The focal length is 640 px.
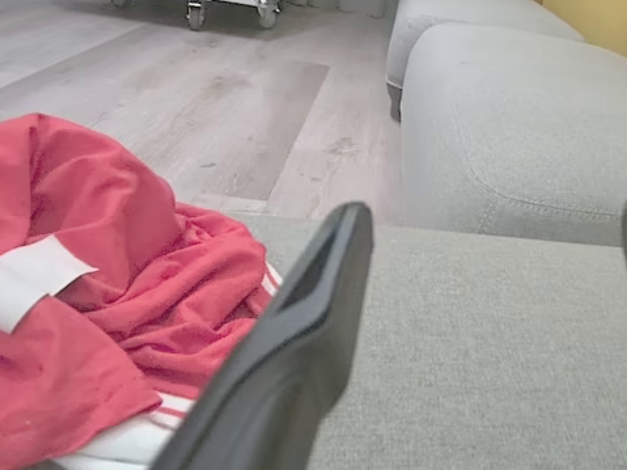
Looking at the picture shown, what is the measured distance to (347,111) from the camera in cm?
189.4

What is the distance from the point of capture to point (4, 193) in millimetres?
322

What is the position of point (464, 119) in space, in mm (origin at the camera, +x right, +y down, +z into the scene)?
(196, -153, 833)

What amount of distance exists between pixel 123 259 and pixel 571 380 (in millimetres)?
215

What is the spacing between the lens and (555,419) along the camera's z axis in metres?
0.277

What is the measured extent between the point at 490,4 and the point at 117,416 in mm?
1981

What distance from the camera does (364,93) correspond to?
206.9cm

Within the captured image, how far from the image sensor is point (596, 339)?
330 millimetres

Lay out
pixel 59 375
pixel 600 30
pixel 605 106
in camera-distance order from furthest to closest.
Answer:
pixel 600 30
pixel 605 106
pixel 59 375

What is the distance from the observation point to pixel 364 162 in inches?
61.08

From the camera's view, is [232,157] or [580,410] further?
[232,157]

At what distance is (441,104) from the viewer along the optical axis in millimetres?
953

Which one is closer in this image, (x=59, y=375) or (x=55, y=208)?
(x=59, y=375)

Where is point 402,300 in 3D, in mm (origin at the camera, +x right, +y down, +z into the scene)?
(49, 37, 363)

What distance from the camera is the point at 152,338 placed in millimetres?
293

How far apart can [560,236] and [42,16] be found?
7.641 ft

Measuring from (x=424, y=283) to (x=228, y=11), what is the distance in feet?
9.032
